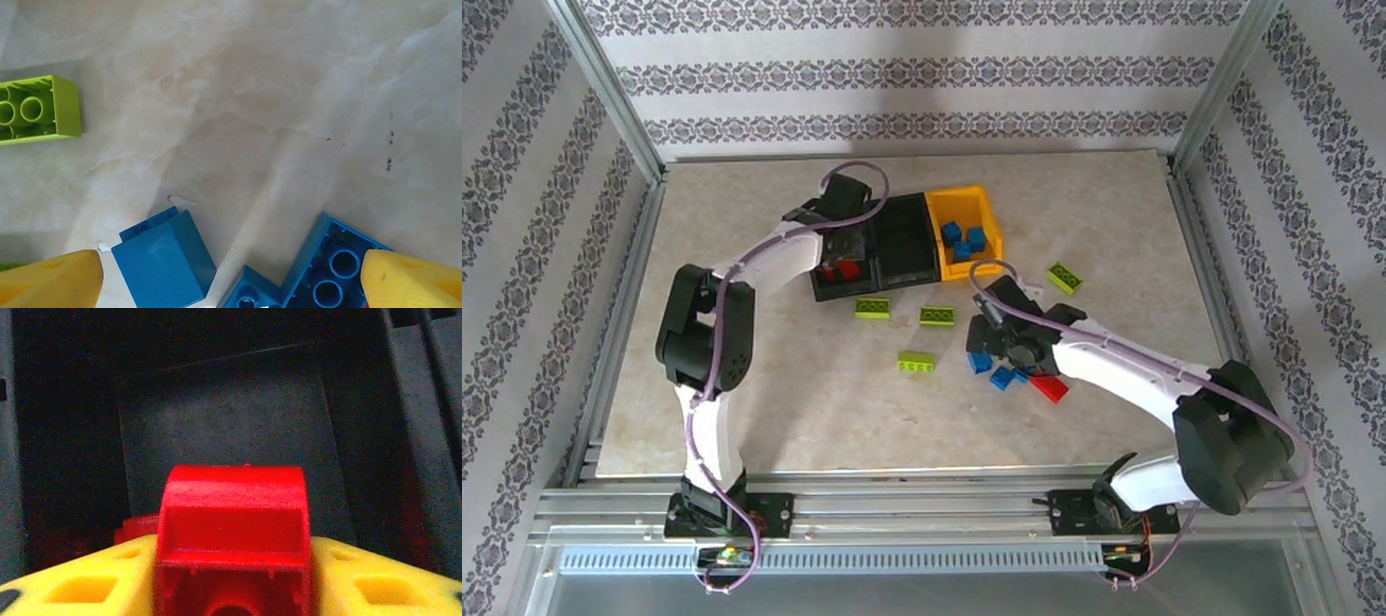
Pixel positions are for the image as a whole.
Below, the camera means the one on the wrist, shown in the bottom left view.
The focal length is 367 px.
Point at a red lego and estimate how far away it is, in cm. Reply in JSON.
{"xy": [230, 544], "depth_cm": 7.8}
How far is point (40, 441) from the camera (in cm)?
10.7
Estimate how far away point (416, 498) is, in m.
0.09
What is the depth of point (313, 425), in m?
0.17
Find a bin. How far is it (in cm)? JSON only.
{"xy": [54, 335], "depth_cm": 12.0}
